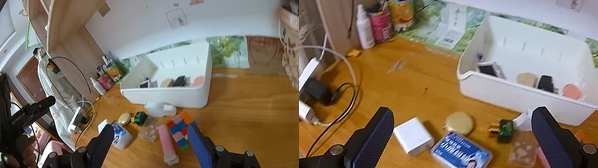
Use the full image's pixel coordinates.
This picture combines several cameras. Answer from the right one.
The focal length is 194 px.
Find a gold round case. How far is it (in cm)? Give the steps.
Location: (459, 123)
Edges: (445, 119), (474, 126)
Apparent size = sqrt((474 - 445)^2 + (126 - 119)^2) = 30 px
Physical size: about 5.7 cm
Depth = focal length * physical size / apparent size = 194 * 5.7 / 30 = 36.9 cm
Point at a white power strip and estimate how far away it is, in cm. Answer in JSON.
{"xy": [299, 95], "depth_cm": 32.3}
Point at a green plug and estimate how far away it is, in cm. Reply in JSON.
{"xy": [504, 130], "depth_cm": 31.8}
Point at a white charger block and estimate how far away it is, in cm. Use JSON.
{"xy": [413, 135], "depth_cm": 30.9}
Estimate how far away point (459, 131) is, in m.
0.338
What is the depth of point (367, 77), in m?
0.447
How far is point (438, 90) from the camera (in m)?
0.433
